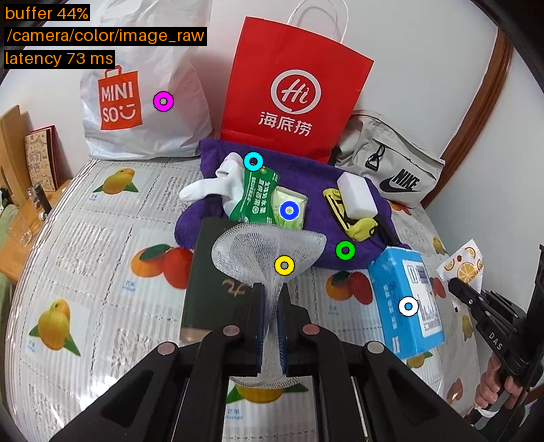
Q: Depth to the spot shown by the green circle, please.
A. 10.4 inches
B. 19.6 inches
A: A
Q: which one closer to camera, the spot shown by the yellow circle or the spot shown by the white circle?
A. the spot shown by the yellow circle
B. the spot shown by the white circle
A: A
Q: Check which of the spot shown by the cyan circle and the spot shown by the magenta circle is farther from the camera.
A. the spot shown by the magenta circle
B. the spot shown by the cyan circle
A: B
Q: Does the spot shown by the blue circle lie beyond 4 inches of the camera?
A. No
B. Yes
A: B
